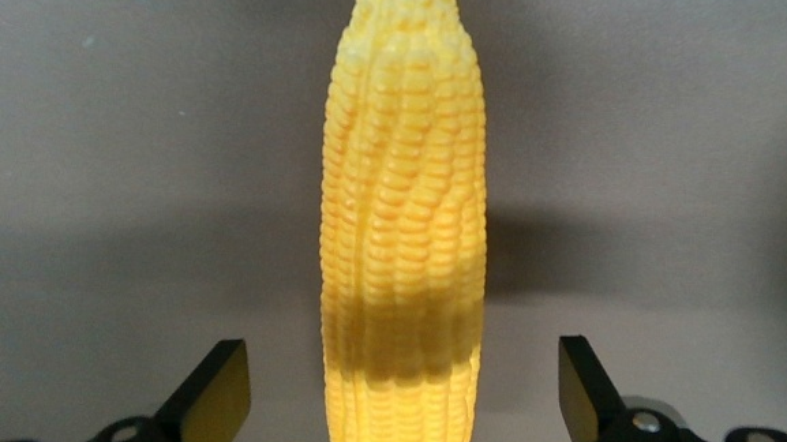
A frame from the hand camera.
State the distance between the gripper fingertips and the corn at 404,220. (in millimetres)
approx 57 millimetres

